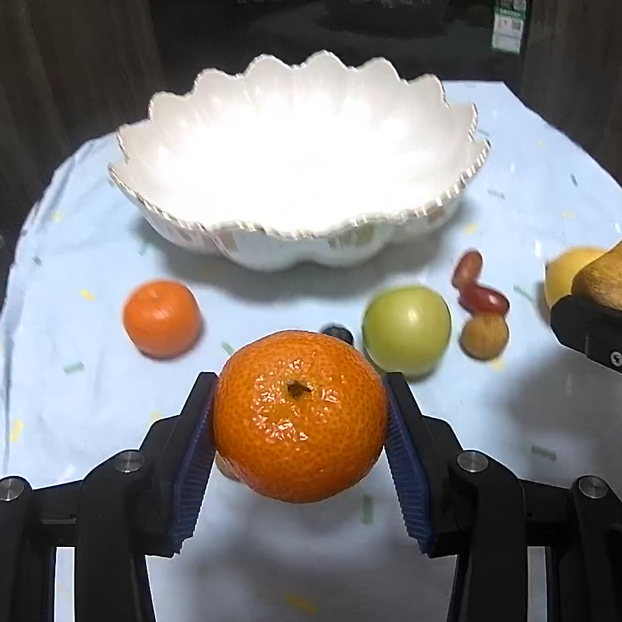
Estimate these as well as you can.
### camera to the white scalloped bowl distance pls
14.3 inches

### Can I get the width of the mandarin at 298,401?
1.7 inches

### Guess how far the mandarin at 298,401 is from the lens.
3.6 inches

